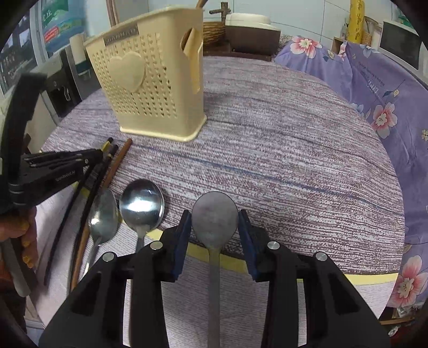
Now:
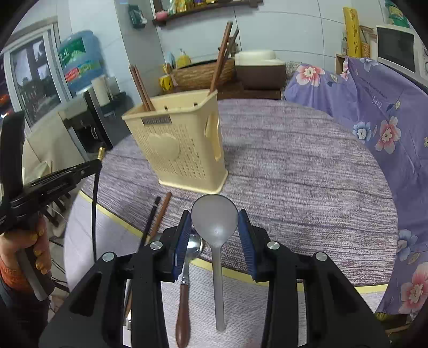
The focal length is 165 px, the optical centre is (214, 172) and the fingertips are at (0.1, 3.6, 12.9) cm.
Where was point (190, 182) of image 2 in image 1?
[157, 124]
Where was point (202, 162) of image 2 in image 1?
[173, 90]
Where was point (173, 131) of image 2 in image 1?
[139, 46]
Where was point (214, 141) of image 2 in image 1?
[193, 65]
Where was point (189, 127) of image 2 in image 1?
[160, 36]
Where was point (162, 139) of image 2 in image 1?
[124, 61]
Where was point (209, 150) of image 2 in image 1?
[184, 73]
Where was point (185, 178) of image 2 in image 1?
[150, 119]
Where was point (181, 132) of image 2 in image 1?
[149, 46]
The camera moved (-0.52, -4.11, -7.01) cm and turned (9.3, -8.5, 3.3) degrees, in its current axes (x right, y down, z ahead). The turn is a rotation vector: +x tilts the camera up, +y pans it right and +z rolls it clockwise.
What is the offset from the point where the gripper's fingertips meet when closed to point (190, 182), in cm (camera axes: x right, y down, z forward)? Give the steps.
In image 1: (157, 124)
Lens distortion: too large to triangulate
Estimated depth ≈ 28.0 cm
Right of the camera = (x - centre x) × depth / focal length = (190 - 214) × 28.0 / 165 = -4.1 cm
Down from the camera = (y - centre y) × depth / focal length = (182 - 172) × 28.0 / 165 = 1.7 cm
Offset = (right, down, depth) - fingertips = (-4.1, 1.7, 28.0) - (0.1, 3.6, 12.9) = (-4.2, -1.9, 15.1) cm
Would closing now pinch that exact spot? no
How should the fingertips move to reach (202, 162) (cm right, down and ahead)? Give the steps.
In image 1: (173, 90)
Lens distortion: too large to triangulate
Estimated depth ≈ 23.1 cm
Right of the camera = (x - centre x) × depth / focal length = (202 - 214) × 23.1 / 165 = -1.7 cm
Down from the camera = (y - centre y) × depth / focal length = (162 - 172) × 23.1 / 165 = -1.4 cm
Offset = (right, down, depth) - fingertips = (-1.7, -1.4, 23.1) - (0.1, 3.6, 12.9) = (-1.8, -5.0, 10.2) cm
Would closing now pinch that exact spot? no
